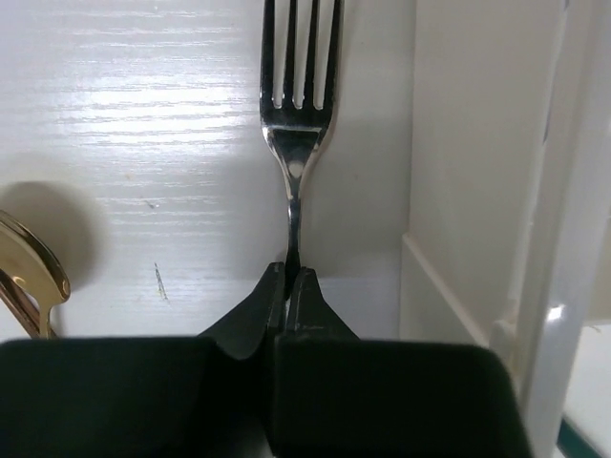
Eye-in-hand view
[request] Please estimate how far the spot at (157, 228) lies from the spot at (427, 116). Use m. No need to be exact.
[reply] 0.10
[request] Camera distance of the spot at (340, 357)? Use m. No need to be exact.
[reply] 0.03
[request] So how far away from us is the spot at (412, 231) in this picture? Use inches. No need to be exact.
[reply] 6
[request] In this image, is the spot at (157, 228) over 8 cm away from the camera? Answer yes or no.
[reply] Yes
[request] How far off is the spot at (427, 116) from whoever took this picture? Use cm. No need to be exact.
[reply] 12
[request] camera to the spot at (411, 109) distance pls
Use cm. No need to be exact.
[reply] 13
